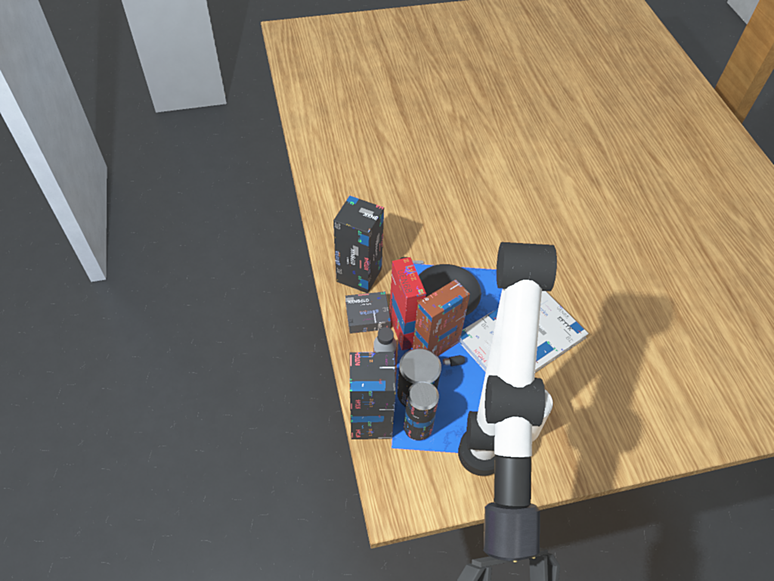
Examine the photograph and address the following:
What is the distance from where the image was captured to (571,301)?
4.715 ft

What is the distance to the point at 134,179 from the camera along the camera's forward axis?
2.530 meters

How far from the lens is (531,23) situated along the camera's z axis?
2020 mm

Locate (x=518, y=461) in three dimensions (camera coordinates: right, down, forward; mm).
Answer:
(169, 218, 880)

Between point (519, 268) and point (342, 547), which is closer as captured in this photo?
point (519, 268)

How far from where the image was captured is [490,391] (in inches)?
35.10

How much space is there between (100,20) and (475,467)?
2.840 meters

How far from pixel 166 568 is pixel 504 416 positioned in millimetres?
1238

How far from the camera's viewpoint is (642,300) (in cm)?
144.4

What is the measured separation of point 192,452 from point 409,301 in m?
1.015

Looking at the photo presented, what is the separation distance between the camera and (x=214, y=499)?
6.063ft

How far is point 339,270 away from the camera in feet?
4.622

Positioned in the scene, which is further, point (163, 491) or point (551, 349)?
point (163, 491)

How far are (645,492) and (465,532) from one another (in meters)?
0.521

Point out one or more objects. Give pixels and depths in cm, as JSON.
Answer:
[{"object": "box", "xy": [372, 394], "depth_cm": 110.1}]

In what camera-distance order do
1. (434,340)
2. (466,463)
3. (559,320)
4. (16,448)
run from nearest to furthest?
(466,463), (434,340), (559,320), (16,448)

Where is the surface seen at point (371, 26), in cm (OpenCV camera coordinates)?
(-4.5, -76.2, 198.7)

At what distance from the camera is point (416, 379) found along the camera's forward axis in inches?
46.93
